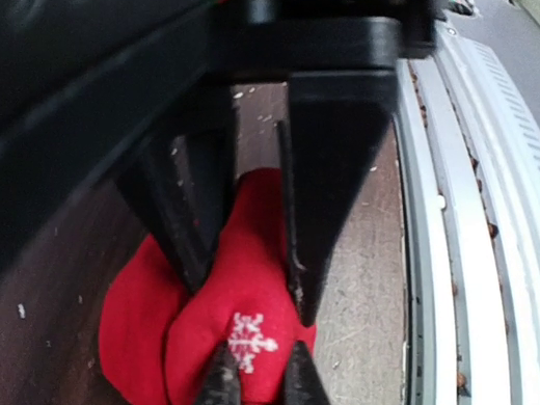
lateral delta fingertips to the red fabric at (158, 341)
left 3 cm
